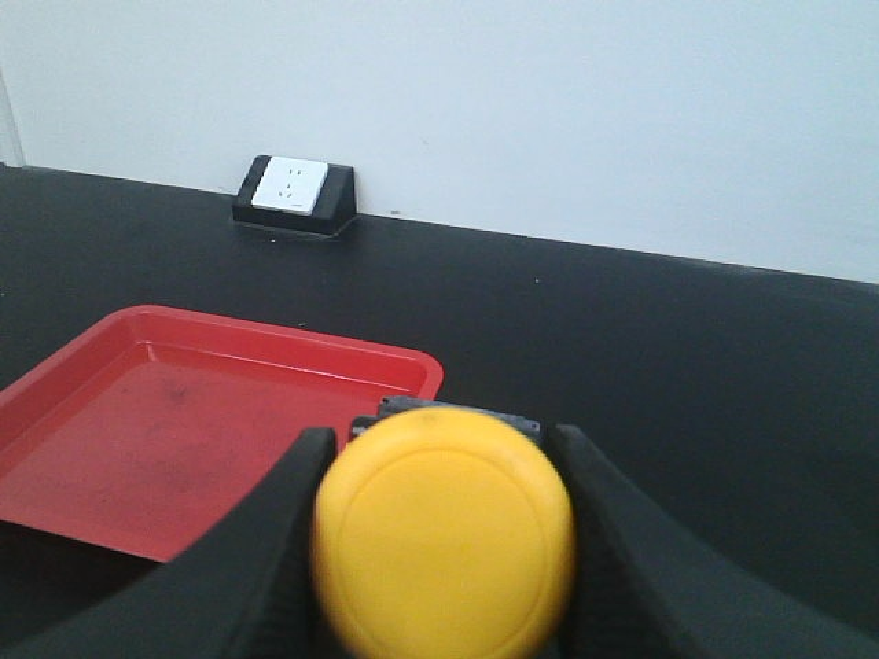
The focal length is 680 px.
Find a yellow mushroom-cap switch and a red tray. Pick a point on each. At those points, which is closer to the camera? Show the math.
Yellow mushroom-cap switch: at (444, 538), depth: about 9.2 cm
Red tray: at (142, 431), depth: about 55.7 cm
Depths: 9.2 < 55.7
Answer: yellow mushroom-cap switch
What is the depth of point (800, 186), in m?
0.818
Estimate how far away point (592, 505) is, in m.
0.091
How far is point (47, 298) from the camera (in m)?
0.746
